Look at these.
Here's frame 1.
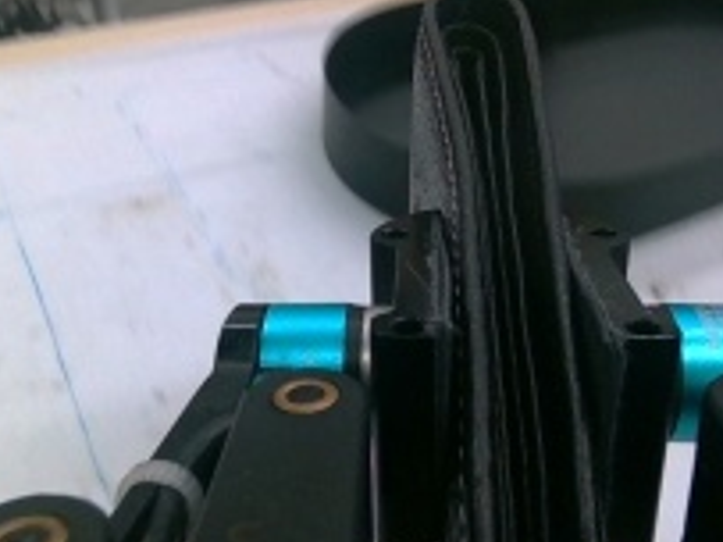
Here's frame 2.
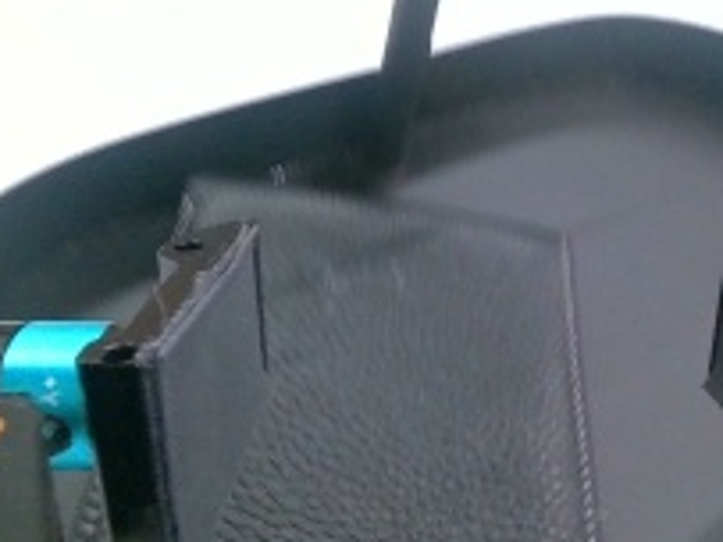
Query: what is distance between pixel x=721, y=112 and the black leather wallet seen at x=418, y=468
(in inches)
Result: 7.4 inches
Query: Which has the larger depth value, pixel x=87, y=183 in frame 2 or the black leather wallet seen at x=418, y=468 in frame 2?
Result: pixel x=87, y=183 in frame 2
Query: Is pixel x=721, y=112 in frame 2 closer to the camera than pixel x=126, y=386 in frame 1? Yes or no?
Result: no
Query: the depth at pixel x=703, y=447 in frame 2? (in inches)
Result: 7.1 inches
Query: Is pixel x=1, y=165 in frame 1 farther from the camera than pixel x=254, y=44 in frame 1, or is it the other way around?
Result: pixel x=254, y=44 in frame 1
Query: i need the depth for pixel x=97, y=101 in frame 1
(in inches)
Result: 13.0 inches
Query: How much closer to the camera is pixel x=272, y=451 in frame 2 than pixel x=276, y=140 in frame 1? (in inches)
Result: 6.2 inches
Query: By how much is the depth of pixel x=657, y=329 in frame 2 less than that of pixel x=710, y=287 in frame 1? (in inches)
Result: 1.6 inches
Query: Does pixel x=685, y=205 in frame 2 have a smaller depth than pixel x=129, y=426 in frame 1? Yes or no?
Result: no
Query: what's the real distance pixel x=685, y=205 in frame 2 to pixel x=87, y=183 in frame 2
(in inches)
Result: 6.9 inches
